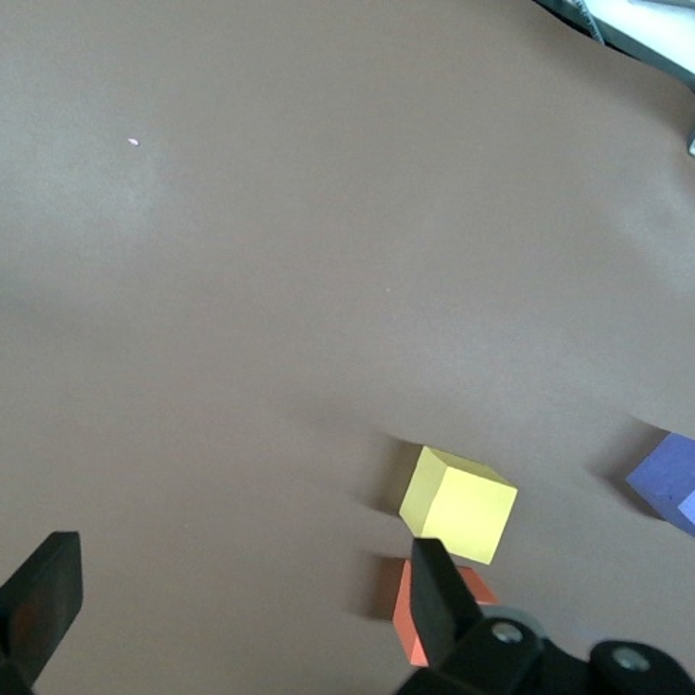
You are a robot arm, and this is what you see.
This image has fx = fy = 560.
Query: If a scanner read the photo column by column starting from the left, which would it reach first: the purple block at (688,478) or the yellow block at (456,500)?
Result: The yellow block
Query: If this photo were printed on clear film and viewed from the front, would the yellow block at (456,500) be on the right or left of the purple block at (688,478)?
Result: Left
